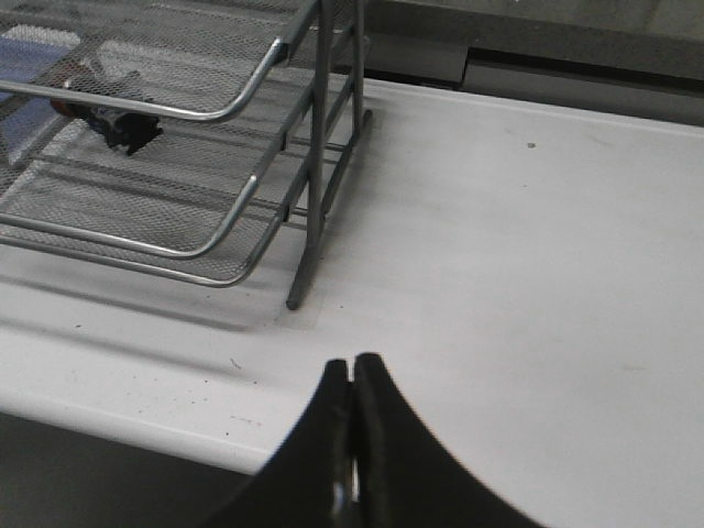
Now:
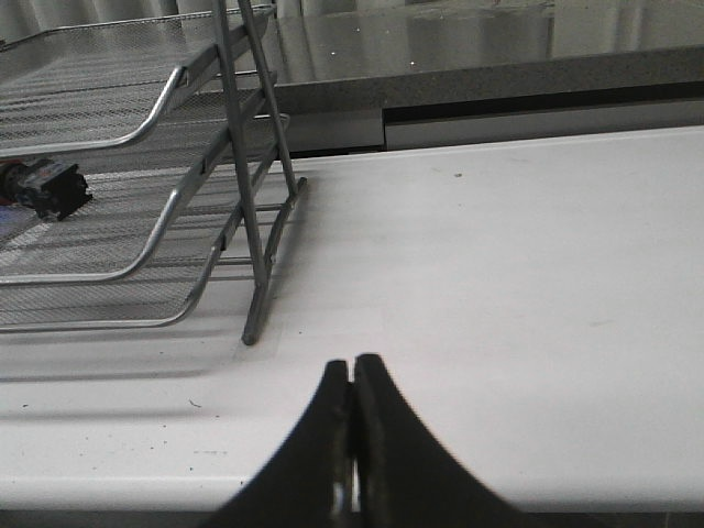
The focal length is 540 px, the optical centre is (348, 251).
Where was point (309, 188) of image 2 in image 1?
[374, 124]
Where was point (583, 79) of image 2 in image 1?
[697, 67]
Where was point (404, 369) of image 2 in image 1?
[435, 375]
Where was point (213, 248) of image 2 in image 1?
[276, 218]
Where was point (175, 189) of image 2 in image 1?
[253, 174]
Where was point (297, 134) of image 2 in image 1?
[373, 53]
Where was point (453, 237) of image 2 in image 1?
[511, 226]
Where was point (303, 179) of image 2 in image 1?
[369, 113]
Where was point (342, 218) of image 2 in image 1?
[402, 173]
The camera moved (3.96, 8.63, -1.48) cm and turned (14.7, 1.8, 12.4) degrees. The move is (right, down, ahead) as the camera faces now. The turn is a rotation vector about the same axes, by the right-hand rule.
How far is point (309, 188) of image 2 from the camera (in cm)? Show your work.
Same point in image 1: (374, 124)
Lens distortion: small
With the camera's turn undone = (374, 124) rotated by (-14.7, -1.8, -12.4) degrees = (344, 263)
Parallax in y = 263 - 188 = 75 px
Pixels from centre = 263 - 251 = 12 px
Depth = (focal length × move down - pixels from centre × move ahead) / parallax = (540 × 8.63 - 12 × (-1.48)) / 75 = (4660.2 - (-17.76)) / 75 = 4677.96 / 75 = 62.4 cm
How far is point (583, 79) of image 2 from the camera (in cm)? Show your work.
Same point in image 1: (697, 67)
Lens distortion: small
With the camera's turn undone = (697, 67) rotated by (-14.7, -1.8, -12.4) degrees = (623, 151)
Parallax in y = 151 - 79 = 72 px
Pixels from centre = 151 - 251 = -100 px
Depth = (focal length × move down - pixels from centre × move ahead) / parallax = (540 × 8.63 - (-100) × (-1.48)) / 72 = (4660.2 - 148) / 72 = 4512.2 / 72 = 62.7 cm
